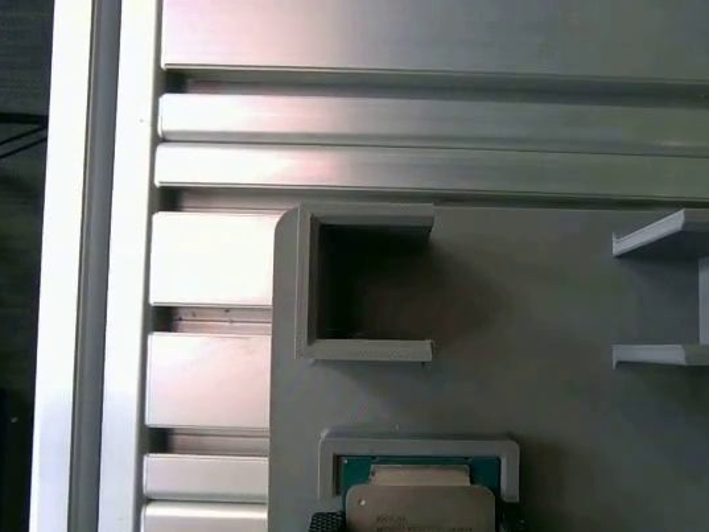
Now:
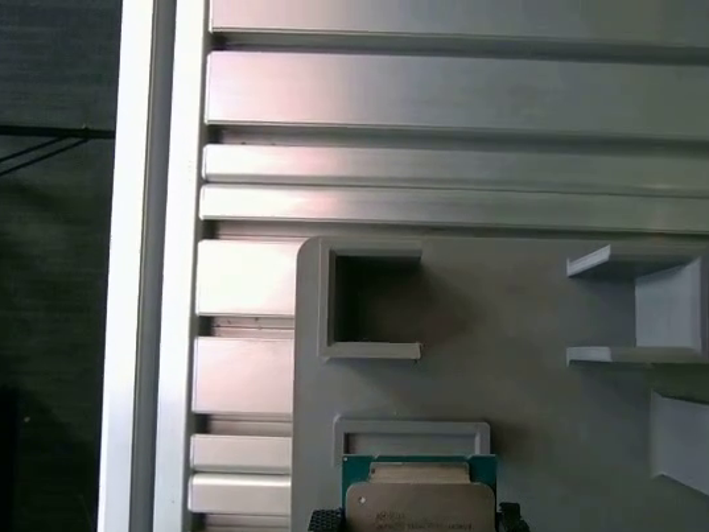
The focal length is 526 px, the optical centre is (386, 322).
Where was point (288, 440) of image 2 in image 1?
[265, 461]
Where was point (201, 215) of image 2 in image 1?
[157, 181]
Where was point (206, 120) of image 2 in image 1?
[163, 63]
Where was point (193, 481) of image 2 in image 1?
[147, 511]
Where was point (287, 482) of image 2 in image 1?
[263, 513]
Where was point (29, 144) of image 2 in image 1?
[13, 132]
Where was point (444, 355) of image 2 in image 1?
[459, 355]
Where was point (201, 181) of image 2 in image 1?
[157, 139]
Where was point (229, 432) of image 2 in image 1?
[191, 450]
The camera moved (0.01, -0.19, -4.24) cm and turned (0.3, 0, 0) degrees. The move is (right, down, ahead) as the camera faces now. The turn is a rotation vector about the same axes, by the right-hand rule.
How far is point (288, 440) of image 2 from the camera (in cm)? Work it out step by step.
Match in image 1: (265, 461)
Lens distortion: small
With the camera's turn undone = (265, 461) rotated by (-0.3, 0, 0) degrees = (265, 464)
Shift in y = 464 − 440 = 24 px
Pixels from centre = 464 − 322 = 142 px
Depth = (focal length × move down − pixels from centre × move ahead) / shift = (526 × (-0.19) − 142 × (-4.24)) / 24 = (-99.94 − (-602.08)) / 24 = 502.14 / 24 = 20.9 cm
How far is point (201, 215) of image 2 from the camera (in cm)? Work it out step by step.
Match in image 1: (157, 181)
Lens distortion: small
With the camera's turn undone = (157, 181) rotated by (-0.3, 0, 0) degrees = (157, 184)
Shift in x = 157 − 201 = -44 px
Pixels from centre = 157 − 386 = -229 px
Depth = (focal length × move right − pixels from centre × move ahead) / shift = (526 × 0.01 − (-229) × (-4.24)) / (-44) = (5.26 − 970.96) / (-44) = -965.7 / (-44) = 21.9 cm
